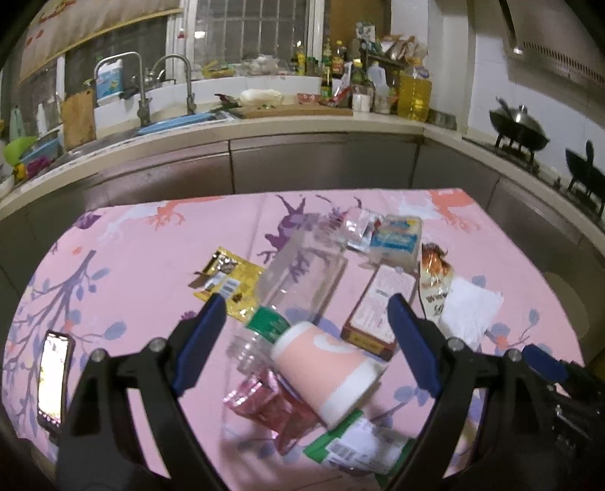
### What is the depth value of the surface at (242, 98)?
775 millimetres.

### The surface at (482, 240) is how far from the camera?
372 millimetres.

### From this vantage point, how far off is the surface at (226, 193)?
623 millimetres.

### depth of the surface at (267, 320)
195 millimetres.

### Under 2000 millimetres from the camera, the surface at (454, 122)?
Yes.

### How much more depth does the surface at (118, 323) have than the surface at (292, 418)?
67 millimetres.

